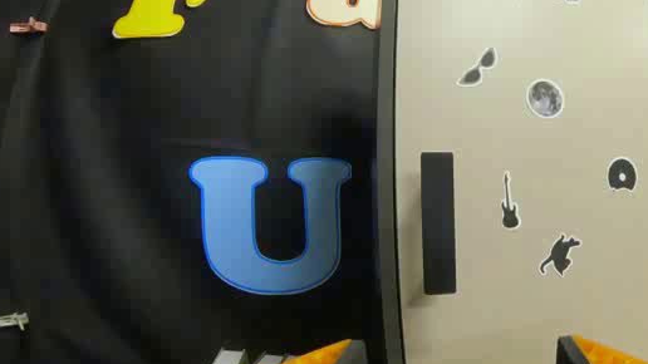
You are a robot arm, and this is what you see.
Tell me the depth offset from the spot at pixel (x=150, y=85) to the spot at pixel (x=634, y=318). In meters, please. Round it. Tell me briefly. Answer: About -0.46 m.
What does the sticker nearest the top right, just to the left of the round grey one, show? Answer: A pair of sunglasses
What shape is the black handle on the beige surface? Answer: It is a tall, narrow rectangle.
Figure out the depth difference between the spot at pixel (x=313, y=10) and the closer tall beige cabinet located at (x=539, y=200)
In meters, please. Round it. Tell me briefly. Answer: Looks like 0.49 m.
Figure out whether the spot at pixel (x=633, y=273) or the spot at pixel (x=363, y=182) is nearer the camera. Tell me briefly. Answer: The spot at pixel (x=633, y=273).
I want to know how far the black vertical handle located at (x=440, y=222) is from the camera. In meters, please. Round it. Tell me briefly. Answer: Estimated at 0.36 m.
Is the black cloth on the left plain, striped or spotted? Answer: Plain
